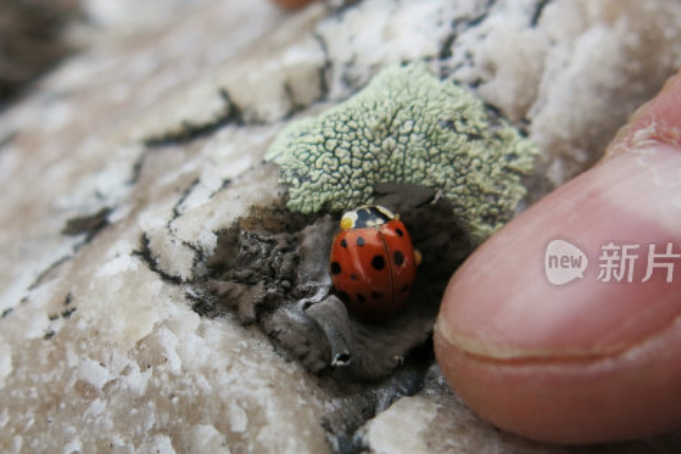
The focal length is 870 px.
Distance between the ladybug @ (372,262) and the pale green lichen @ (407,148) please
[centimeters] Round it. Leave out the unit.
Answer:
1
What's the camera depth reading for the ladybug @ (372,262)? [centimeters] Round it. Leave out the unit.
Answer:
5
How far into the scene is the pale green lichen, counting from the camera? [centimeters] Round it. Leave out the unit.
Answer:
5
